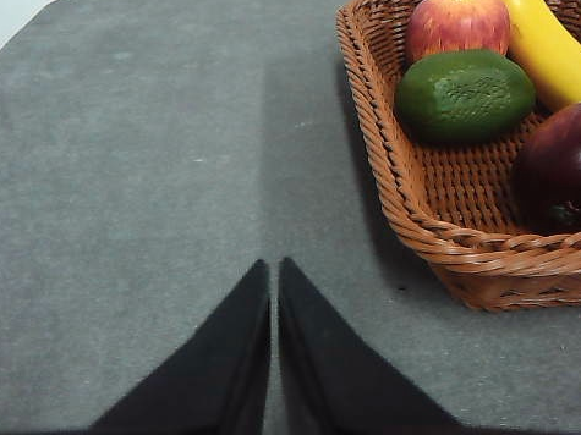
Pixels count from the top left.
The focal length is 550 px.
Query: For the banana to end up at the brown wicker basket seen at (445, 202), does it shift right or left?
A) right B) left
Result: B
Query: Which way must the green fruit seen at (462, 95) move to reach the banana, left or right?
A) right B) left
Result: A
Query: Which side of the red-yellow apple is the banana on in the image, left or right?
A) right B) left
Result: A
Query: If someone slid the banana over to the brown wicker basket seen at (445, 202), would it travel up or down in the frame?
A) down B) up
Result: A
Query: Hey, can you tell me if the green fruit seen at (462, 95) is wider than 3.9 centimetres?
A) No B) Yes
Result: B
Query: Is the red-yellow apple located up or down from the green fruit seen at (462, 95), as seen in the picture?
A) down B) up
Result: B
